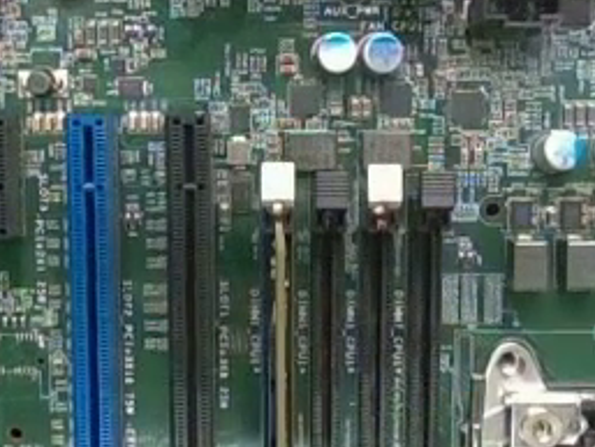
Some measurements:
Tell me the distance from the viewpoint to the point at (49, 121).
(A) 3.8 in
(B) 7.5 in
(B) 7.5 in
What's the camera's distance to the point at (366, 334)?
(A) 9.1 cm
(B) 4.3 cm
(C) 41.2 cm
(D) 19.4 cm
(D) 19.4 cm
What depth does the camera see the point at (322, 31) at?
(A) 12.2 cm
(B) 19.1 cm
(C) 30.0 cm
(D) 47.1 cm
(B) 19.1 cm
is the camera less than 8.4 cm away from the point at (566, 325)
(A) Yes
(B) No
(B) No
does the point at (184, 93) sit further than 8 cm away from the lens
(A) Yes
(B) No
(A) Yes
